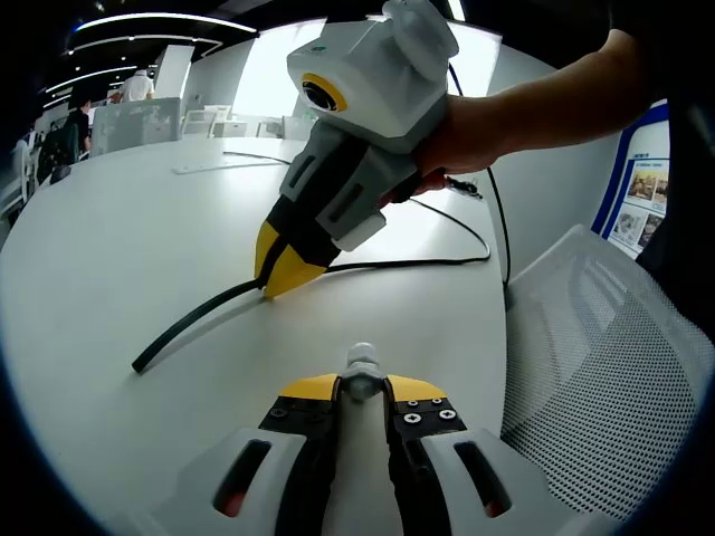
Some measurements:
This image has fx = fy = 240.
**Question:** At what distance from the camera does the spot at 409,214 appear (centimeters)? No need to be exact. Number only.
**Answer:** 47

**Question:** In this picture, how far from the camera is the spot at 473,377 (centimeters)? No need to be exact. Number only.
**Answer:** 16

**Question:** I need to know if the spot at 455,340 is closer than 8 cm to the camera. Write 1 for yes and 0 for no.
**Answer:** 0

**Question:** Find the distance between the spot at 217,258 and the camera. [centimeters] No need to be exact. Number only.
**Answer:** 18

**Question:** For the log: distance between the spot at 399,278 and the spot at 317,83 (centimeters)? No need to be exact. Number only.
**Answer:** 20

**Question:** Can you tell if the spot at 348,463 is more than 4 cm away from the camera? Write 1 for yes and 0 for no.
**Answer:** 1

